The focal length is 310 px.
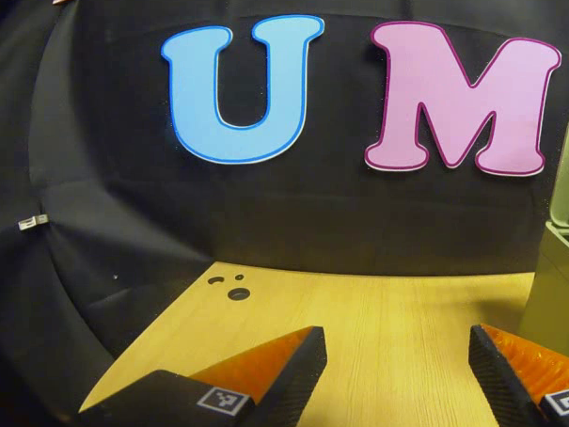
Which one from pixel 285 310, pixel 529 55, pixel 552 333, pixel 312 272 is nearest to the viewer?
pixel 552 333

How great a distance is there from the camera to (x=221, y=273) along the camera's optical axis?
0.806 metres

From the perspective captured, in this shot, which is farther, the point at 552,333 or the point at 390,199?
the point at 390,199

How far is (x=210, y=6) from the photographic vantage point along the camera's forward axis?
451 millimetres

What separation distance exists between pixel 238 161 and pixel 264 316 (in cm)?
36.3

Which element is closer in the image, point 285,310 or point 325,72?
point 325,72

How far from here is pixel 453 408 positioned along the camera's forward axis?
30.4 centimetres

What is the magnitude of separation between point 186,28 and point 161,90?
0.154 metres

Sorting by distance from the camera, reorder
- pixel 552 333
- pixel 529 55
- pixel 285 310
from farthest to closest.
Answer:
1. pixel 285 310
2. pixel 529 55
3. pixel 552 333

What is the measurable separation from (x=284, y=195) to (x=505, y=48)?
538mm

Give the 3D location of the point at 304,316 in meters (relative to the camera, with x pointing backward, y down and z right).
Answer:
(-0.601, 0.243, 0.028)

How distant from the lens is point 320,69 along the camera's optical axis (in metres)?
0.463

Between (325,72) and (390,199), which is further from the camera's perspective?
(390,199)

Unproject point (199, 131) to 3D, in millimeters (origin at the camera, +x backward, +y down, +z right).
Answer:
(-576, -179, -181)

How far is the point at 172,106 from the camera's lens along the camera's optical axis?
567mm

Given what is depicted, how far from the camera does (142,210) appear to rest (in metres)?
0.760

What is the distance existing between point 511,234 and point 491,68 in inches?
15.89

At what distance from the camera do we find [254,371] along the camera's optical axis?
10.6cm

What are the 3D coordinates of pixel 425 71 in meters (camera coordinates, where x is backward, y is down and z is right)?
(-0.411, -0.276, 0.219)

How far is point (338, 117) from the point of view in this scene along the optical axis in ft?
1.639

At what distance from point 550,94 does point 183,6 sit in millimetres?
770

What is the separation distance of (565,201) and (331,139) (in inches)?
16.25

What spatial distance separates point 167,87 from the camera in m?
0.555
